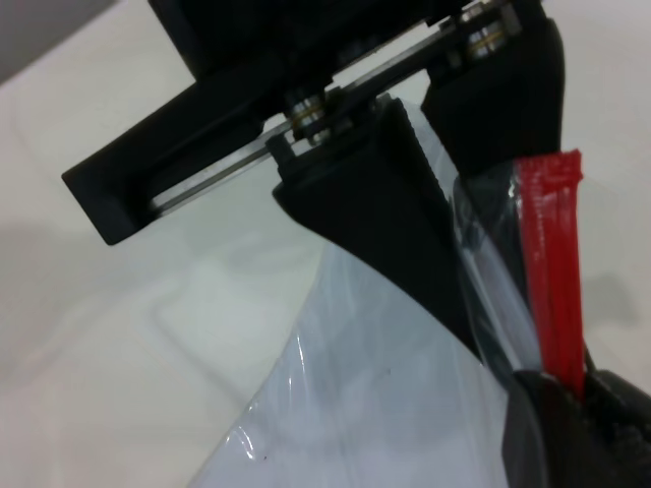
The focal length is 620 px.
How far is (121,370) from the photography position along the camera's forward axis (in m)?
0.33

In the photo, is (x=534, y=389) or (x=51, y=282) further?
(x=51, y=282)

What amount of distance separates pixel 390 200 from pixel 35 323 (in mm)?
295

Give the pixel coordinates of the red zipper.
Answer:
(553, 264)

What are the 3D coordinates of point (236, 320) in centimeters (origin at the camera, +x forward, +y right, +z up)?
(32.8, -4.4, -3.8)

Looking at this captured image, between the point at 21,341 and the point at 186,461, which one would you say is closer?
the point at 186,461

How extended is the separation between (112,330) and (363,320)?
142 mm

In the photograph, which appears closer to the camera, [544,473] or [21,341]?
[544,473]

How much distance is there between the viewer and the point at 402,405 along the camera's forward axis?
0.29m

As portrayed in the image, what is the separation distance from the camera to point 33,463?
1.065ft

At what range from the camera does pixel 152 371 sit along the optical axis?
1.077 feet

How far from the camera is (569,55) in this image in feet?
1.15

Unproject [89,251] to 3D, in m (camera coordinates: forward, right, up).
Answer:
(0.373, -0.138, -0.001)

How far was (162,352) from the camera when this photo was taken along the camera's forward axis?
0.33 metres

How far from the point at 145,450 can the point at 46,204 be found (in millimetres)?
179

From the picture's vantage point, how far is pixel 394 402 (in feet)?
0.96

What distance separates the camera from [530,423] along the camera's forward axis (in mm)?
103

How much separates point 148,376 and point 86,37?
27.2cm
